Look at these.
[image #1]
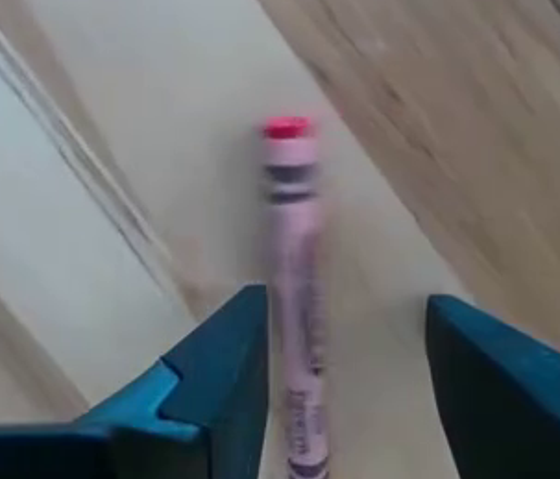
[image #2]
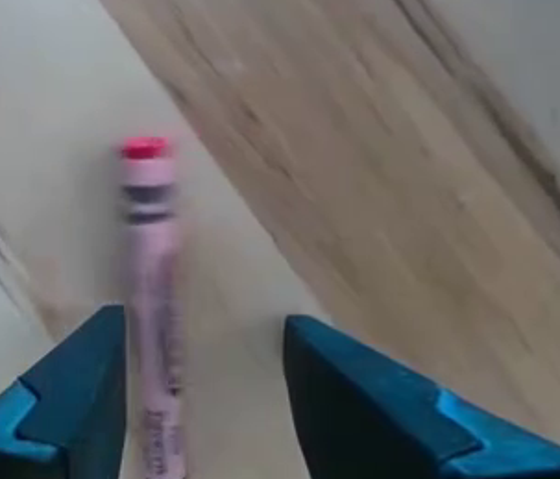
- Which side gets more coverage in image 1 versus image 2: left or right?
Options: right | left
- left
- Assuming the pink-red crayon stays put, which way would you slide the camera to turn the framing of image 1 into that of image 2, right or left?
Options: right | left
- right
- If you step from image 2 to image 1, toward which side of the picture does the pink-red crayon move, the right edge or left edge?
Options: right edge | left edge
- right edge
